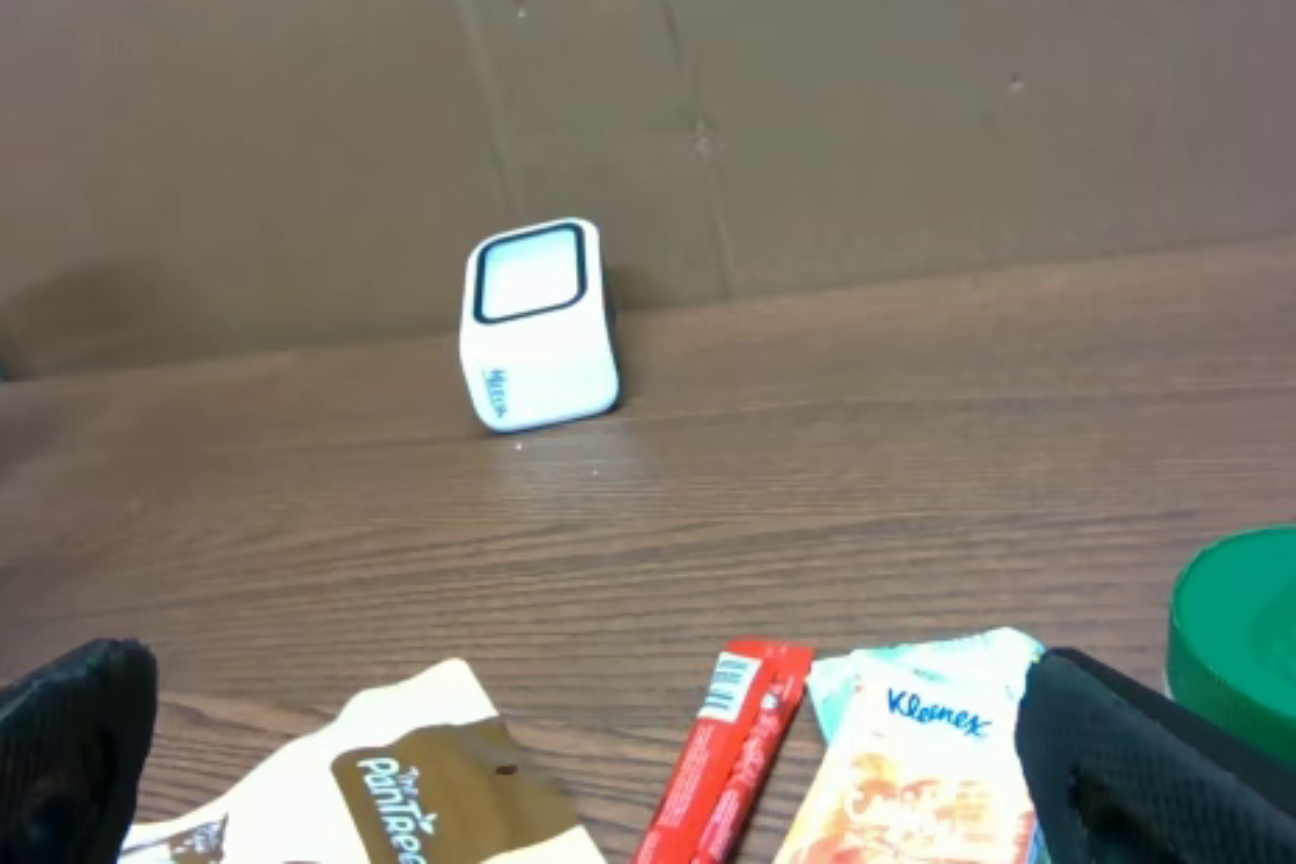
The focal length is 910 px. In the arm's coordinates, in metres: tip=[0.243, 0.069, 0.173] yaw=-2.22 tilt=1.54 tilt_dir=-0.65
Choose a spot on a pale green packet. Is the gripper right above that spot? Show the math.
Pale green packet: pixel (985, 659)
Going straight down, the gripper lands: below the picture
Gap right in the picture ≈ 0.080 m
Gap up in the picture ≈ 0.126 m
Picture right, in the arm's axes = (cos(yaw), sin(yaw)) = (cos(-2.22), sin(-2.22)) = (-0.605, -0.797)
Picture up, in the arm's axes = (-sin(yaw), cos(yaw)) = (0.797, -0.605)
Move = gap right × picture right + gap up × picture up = 0.080 × (-0.605, -0.797) + 0.126 × (0.797, -0.605) = (0.052, -0.140) m
Goal = tip + move = (0.243, 0.069) + (0.052, -0.140) = (0.295, -0.071) m
Distance to move = √(0.052² + (-0.140)²) = 0.149 m
Lined up (within 0.02 m)? 0.149 ≥ 0.02, so no
